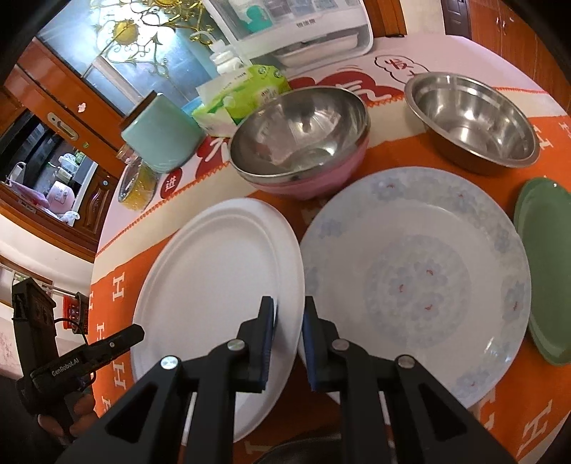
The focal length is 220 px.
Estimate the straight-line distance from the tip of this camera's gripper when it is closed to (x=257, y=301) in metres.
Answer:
0.025

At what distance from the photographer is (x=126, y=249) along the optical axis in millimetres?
311

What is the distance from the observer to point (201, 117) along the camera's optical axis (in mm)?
272

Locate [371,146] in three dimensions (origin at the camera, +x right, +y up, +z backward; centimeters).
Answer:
(8.8, 10.4, -19.8)

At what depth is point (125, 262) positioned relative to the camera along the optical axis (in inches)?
11.77

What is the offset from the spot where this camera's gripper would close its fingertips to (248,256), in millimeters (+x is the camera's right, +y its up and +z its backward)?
(-30, 29, -35)

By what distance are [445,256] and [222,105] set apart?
12.08 inches

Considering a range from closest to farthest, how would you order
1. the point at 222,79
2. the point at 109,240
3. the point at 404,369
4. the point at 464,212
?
the point at 404,369, the point at 464,212, the point at 222,79, the point at 109,240

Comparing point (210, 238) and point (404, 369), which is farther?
point (210, 238)

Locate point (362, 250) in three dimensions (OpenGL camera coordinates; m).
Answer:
(0.056, -0.003, -0.155)

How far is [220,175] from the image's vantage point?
26.9 centimetres

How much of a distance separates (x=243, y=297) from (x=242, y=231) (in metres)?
0.053

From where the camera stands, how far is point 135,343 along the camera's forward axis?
0.531 feet

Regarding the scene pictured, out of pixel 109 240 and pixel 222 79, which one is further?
pixel 109 240

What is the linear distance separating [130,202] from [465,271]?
455 millimetres

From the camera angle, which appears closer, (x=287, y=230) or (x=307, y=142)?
(x=287, y=230)

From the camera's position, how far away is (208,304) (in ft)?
0.556

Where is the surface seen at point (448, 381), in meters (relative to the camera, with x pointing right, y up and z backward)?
(0.106, -0.089, -0.092)

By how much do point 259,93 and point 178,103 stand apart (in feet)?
1.163

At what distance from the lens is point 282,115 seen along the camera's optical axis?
18.2 centimetres

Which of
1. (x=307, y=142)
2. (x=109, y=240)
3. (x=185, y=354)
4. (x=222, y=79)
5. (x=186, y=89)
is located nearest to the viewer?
(x=185, y=354)

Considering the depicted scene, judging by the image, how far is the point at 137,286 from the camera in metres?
0.261

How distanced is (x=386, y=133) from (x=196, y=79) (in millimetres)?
492

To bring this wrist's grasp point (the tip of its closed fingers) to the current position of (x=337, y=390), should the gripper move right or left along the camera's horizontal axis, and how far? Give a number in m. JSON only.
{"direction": "right", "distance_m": 0.018}

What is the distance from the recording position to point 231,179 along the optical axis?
257 mm

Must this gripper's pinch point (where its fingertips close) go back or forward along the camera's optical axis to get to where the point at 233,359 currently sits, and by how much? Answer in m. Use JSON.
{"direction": "back", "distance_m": 0.059}

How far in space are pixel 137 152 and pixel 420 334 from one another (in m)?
0.443
